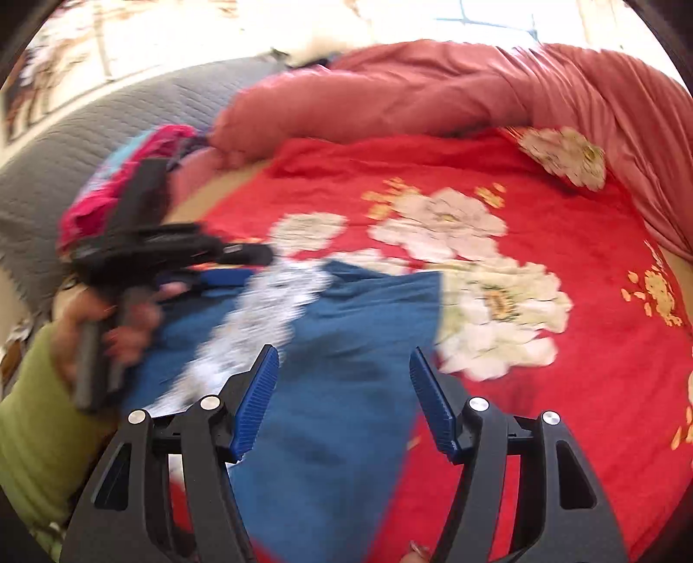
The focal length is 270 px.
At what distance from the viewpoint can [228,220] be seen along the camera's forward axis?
17.18 inches

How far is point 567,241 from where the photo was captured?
23.7 centimetres

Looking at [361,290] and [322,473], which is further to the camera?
[361,290]

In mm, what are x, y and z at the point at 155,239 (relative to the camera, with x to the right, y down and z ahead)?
(-126, -30, 142)

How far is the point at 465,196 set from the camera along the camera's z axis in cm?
34.2

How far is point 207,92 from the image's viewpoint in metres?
1.005

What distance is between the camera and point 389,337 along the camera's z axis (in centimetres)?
19.5

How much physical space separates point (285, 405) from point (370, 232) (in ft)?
0.744

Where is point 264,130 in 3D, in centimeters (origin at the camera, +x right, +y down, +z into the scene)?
(-22.6, -43.6, 63.6)

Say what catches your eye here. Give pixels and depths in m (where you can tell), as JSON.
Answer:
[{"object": "pants", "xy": [347, 338], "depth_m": 0.202}, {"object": "green sleeve", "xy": [39, 412]}, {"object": "lace", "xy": [260, 312]}]

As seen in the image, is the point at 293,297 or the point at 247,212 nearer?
the point at 293,297

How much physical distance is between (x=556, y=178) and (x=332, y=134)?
47.5 cm

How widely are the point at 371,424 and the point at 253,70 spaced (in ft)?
6.473

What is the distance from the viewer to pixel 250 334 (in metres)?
0.208

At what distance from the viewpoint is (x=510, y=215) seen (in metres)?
0.296

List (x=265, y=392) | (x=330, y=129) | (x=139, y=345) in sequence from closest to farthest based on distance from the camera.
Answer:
1. (x=265, y=392)
2. (x=139, y=345)
3. (x=330, y=129)

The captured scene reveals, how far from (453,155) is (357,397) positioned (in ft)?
1.431

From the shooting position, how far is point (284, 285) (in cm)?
24.3
